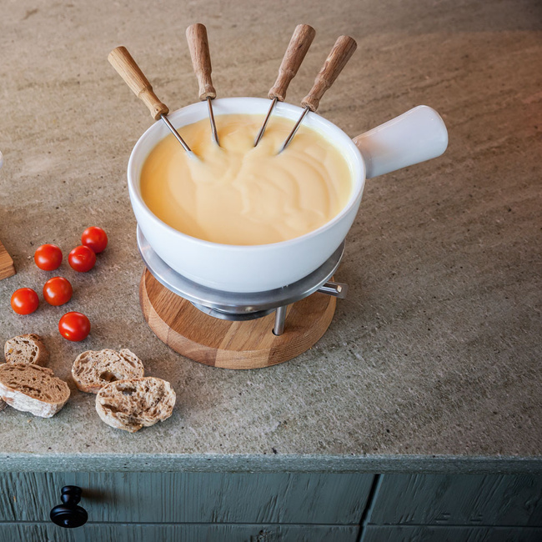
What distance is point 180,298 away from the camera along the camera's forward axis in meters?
0.86

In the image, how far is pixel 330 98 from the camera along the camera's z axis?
4.28 feet

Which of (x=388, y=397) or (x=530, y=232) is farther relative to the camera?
(x=530, y=232)

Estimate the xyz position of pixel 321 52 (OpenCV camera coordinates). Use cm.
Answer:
(12, -52, 144)

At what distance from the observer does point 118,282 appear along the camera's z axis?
92 centimetres

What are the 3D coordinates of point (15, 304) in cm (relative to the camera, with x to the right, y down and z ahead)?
(-36, 5, 85)

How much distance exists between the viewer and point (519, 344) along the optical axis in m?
0.88

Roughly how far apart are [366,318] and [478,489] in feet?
0.95

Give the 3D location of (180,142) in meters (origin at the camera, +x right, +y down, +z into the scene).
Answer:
(-0.11, -0.15, 0.71)

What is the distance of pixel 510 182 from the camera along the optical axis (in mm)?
1144

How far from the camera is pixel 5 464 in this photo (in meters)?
0.72

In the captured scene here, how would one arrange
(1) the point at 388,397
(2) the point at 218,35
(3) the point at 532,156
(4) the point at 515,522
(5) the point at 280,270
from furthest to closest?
(2) the point at 218,35 → (3) the point at 532,156 → (4) the point at 515,522 → (1) the point at 388,397 → (5) the point at 280,270

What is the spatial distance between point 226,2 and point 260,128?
104 cm

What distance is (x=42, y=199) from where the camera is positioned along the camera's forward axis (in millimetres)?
1031

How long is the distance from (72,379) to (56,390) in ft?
0.10

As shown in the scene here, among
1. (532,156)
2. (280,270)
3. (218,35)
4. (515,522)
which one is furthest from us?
(218,35)

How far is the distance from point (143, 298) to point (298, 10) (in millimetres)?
1063

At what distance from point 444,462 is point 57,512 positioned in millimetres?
497

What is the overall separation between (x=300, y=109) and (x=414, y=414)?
1.37ft

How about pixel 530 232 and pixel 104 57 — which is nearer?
pixel 530 232

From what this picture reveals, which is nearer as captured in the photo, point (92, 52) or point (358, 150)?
point (358, 150)

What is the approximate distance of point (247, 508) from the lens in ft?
2.90

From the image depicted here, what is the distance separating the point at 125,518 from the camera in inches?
35.6
